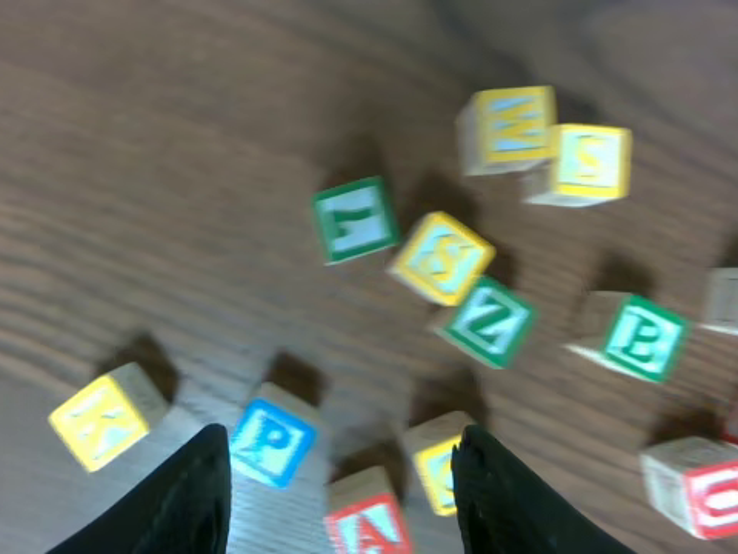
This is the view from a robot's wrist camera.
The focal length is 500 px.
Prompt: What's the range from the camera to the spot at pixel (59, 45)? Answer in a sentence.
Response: The distance between the lens and the spot at pixel (59, 45) is 0.225 meters.

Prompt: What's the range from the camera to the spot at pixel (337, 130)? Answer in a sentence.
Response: The distance between the lens and the spot at pixel (337, 130) is 0.237 meters.

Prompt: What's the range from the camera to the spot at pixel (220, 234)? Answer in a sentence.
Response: The distance between the lens and the spot at pixel (220, 234) is 0.232 meters.

